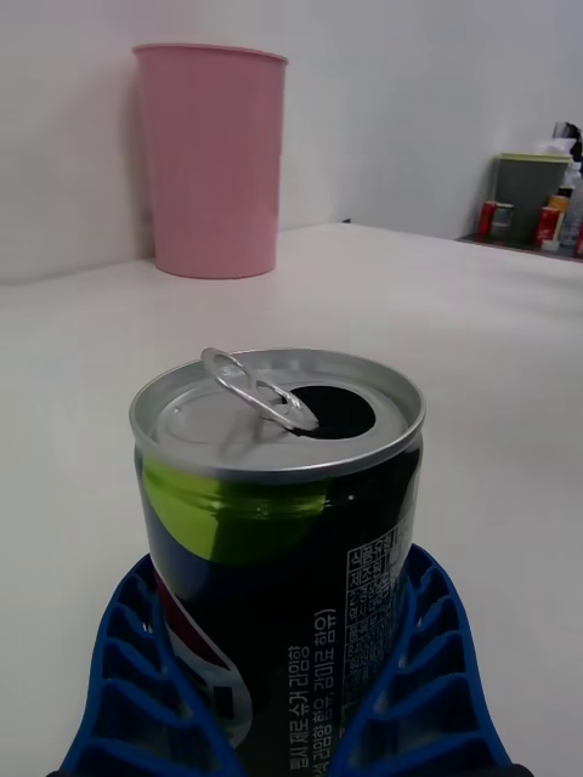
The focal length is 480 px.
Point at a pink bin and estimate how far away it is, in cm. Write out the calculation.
Location: (209, 159)
Opposite edges: (145, 159), (280, 166)
Size in the image = √((280 − 145)² + (166 − 159)²) = 135 px
Real size ≈ 15.0 cm
Distance = focal length × real size / size in the image = 480 × 15.0 / 135 = 53.3 cm
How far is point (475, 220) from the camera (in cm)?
144.2
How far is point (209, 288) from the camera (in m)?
0.527
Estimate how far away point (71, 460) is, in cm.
25.4
